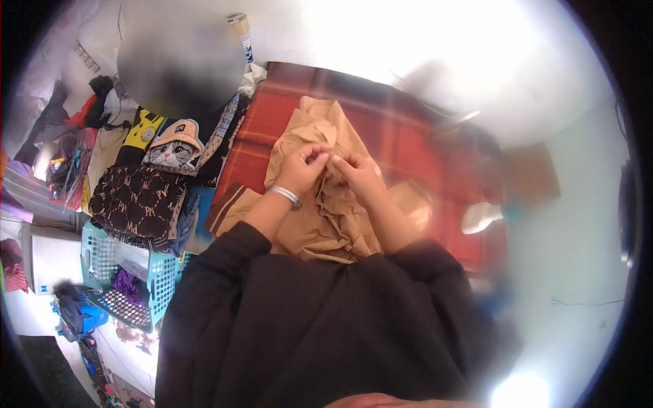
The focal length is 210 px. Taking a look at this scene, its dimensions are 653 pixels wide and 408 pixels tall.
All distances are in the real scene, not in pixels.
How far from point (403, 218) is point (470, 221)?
323 mm

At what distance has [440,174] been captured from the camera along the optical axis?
1.900 feet

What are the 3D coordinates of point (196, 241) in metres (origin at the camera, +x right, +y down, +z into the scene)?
(-0.315, 0.076, 0.488)

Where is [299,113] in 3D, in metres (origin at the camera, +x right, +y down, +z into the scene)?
(-0.044, -0.280, 0.541)

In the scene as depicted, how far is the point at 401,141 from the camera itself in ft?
1.93

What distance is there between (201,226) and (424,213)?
0.60 m

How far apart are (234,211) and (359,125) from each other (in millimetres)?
445

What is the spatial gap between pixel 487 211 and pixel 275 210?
57.6cm

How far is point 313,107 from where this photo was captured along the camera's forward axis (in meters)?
0.58

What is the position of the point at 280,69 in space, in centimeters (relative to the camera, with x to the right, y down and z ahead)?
(-11.9, -50.3, 60.4)

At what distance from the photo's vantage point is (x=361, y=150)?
1.795 feet

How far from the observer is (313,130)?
42.5 cm

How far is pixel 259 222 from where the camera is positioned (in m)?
0.35

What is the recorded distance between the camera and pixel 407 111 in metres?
0.64

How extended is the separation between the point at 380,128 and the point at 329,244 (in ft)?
1.30

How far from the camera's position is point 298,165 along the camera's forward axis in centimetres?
36.1

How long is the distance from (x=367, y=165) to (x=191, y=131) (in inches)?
17.07

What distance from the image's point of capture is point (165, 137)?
42.8cm
